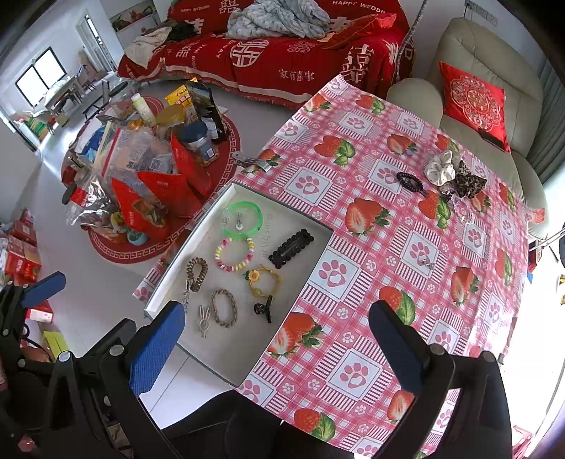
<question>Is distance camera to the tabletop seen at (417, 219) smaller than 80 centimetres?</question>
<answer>yes</answer>
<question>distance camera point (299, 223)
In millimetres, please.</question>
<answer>386 millimetres</answer>
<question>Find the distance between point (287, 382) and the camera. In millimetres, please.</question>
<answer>286 millimetres</answer>
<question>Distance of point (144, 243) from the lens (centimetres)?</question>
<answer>62.5 centimetres</answer>
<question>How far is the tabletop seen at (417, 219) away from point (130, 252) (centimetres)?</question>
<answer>83.2 centimetres</answer>
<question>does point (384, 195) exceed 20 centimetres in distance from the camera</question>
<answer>yes</answer>
